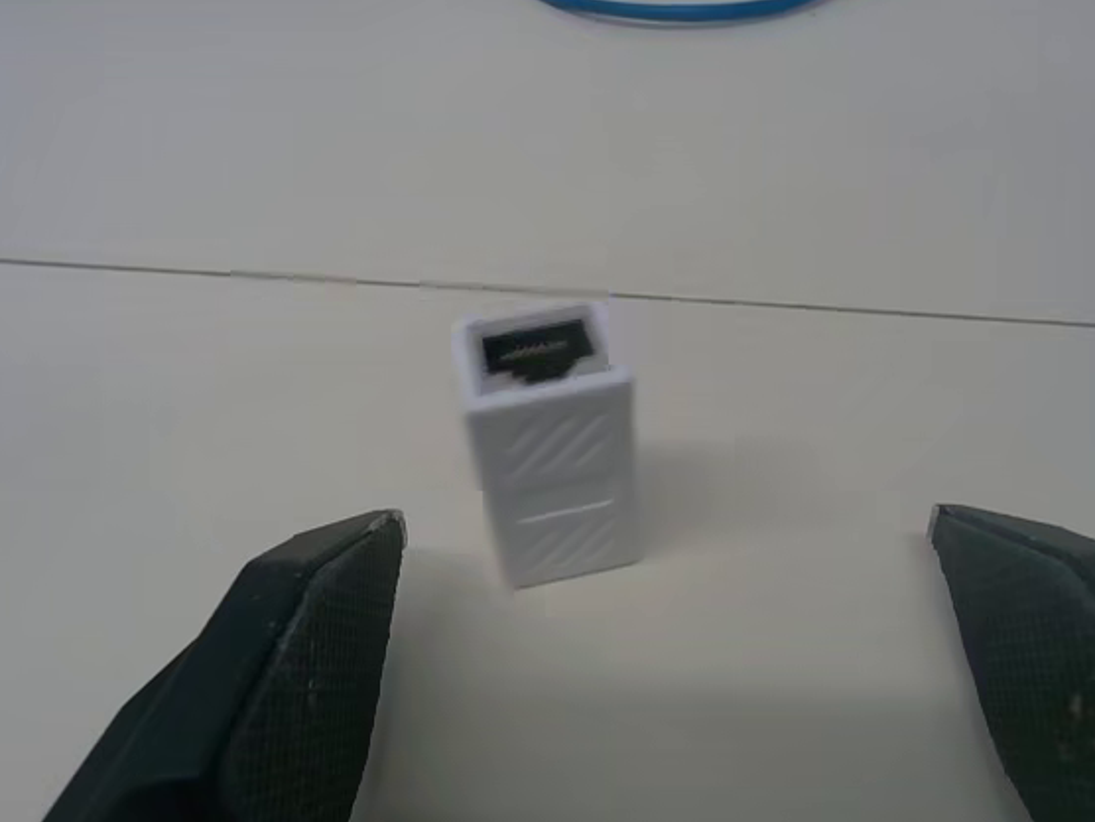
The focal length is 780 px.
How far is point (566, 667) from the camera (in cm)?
10.5
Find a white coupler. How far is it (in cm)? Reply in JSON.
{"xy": [546, 450], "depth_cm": 9.7}
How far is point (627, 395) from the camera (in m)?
0.094
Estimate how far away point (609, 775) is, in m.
0.094
